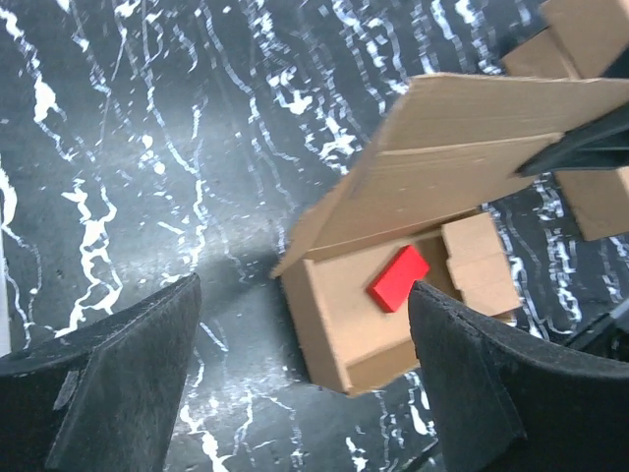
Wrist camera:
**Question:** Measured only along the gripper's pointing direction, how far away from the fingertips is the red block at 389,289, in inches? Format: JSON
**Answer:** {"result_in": 3.7}

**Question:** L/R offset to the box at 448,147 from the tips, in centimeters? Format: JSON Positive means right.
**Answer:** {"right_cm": 7.7}

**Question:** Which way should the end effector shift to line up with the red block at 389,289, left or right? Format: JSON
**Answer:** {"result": "right"}

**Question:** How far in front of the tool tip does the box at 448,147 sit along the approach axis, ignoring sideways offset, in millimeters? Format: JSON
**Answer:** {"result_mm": 90}

